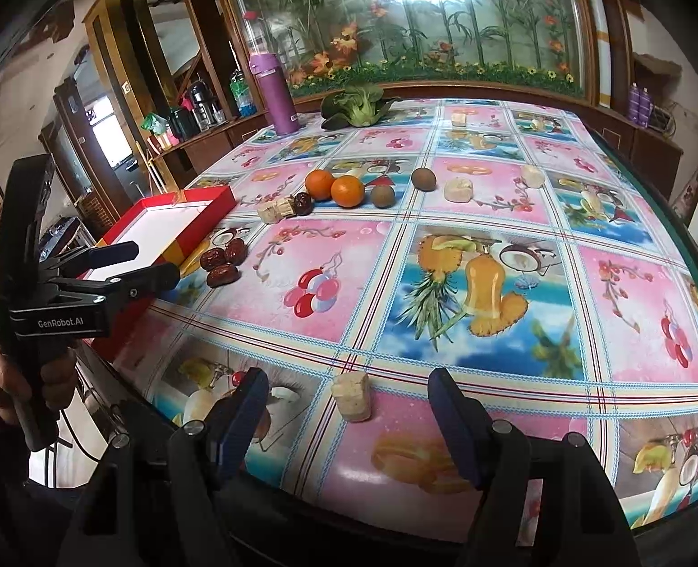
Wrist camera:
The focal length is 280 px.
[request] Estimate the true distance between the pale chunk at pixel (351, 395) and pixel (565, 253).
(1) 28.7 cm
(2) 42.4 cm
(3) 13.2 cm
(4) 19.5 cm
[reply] 4
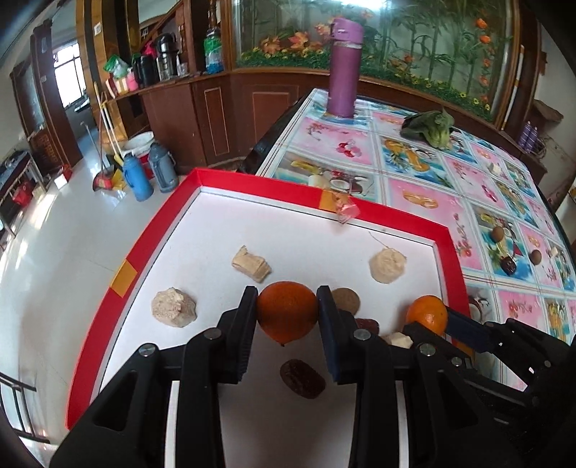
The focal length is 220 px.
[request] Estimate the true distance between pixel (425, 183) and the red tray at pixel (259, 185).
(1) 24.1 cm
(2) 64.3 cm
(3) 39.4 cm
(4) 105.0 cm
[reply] 1
